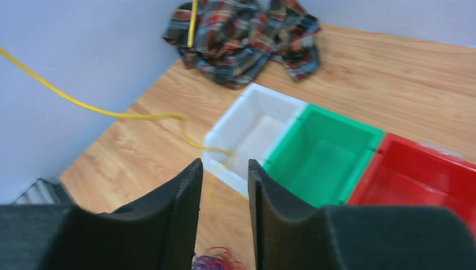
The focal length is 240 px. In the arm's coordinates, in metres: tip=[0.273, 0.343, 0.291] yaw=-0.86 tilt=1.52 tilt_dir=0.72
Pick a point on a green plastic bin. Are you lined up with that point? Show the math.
Green plastic bin: at (316, 163)
Spot straight below the gripper: (282, 254)
Gap right in the image ~ 0.076 m
Gap up in the image ~ 0.139 m
Image right, in the arm's axes = (cos(yaw), sin(yaw)) = (cos(-0.86), sin(-0.86)) = (0.652, -0.758)
Image up, in the arm's axes = (-sin(yaw), cos(yaw)) = (0.758, 0.652)
Move = gap right * image right + gap up * image up = 0.076 * (0.652, -0.758) + 0.139 * (0.758, 0.652) = (0.155, 0.033) m
Target = tip + move = (0.273, 0.343) + (0.155, 0.033) = (0.428, 0.376) m
Distance to move = sqrt(0.155**2 + 0.033**2) = 0.158 m
Lined up (within 0.02 m)? 0.158 >= 0.02, so no
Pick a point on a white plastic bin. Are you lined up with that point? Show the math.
White plastic bin: at (248, 131)
Spot straight below the gripper: (282, 254)
Gap right in the image ~ -0.041 m
Gap up in the image ~ 0.230 m
Image right, in the arm's axes = (cos(yaw), sin(yaw)) = (cos(-0.86), sin(-0.86)) = (0.652, -0.758)
Image up, in the arm's axes = (-sin(yaw), cos(yaw)) = (0.758, 0.652)
Move = gap right * image right + gap up * image up = -0.041 * (0.652, -0.758) + 0.230 * (0.758, 0.652) = (0.148, 0.181) m
Target = tip + move = (0.273, 0.343) + (0.148, 0.181) = (0.421, 0.524) m
Distance to move = sqrt(0.148**2 + 0.181**2) = 0.234 m
Lined up (within 0.02 m)? 0.234 >= 0.02, so no
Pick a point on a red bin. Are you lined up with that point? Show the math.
Red bin: at (415, 175)
Spot straight below the gripper: (282, 254)
Gap right in the image ~ 0.207 m
Gap up in the image ~ 0.089 m
Image right, in the arm's axes = (cos(yaw), sin(yaw)) = (cos(-0.86), sin(-0.86)) = (0.652, -0.758)
Image up, in the arm's axes = (-sin(yaw), cos(yaw)) = (0.758, 0.652)
Move = gap right * image right + gap up * image up = 0.207 * (0.652, -0.758) + 0.089 * (0.758, 0.652) = (0.202, -0.099) m
Target = tip + move = (0.273, 0.343) + (0.202, -0.099) = (0.475, 0.244) m
Distance to move = sqrt(0.202**2 + (-0.099)**2) = 0.225 m
Lined up (within 0.02 m)? 0.225 >= 0.02, so no
